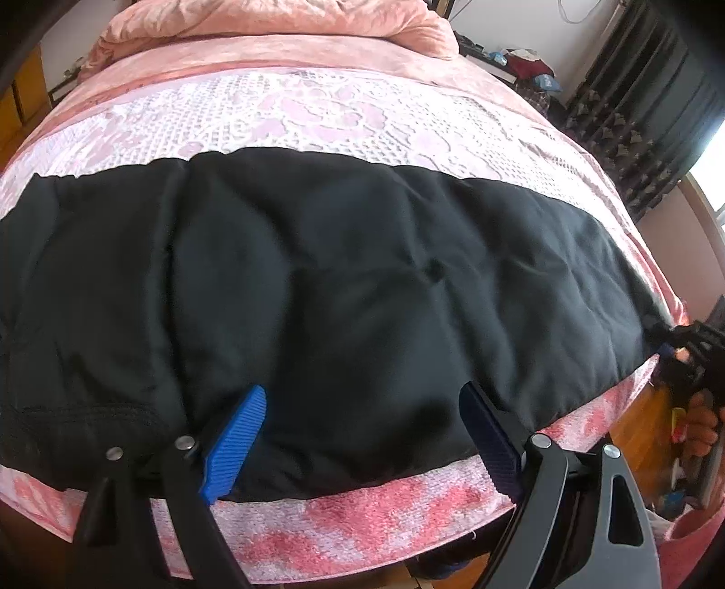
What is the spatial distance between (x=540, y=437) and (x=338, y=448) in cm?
8.0

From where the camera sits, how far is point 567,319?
16.6 centimetres

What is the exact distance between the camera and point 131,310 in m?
0.097

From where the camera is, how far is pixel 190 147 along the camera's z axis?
192 millimetres

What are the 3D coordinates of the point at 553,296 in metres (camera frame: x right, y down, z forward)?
(0.141, -0.009, 0.170)

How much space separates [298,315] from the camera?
12.6 cm

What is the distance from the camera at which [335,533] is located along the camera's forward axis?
0.102 metres

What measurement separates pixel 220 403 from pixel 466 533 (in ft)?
0.493

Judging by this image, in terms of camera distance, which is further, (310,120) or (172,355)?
(310,120)

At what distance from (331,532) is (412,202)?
0.194m

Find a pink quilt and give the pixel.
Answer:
[281,23]

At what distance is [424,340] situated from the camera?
133mm

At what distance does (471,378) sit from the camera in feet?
0.444

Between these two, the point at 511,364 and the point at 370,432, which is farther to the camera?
the point at 511,364

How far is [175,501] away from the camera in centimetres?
4.2

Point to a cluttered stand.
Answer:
(521,63)

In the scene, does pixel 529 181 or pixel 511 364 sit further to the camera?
pixel 529 181

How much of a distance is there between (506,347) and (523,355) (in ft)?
0.052

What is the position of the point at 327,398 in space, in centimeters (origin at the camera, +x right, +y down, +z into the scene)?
(-1.5, 3.8, 11.4)
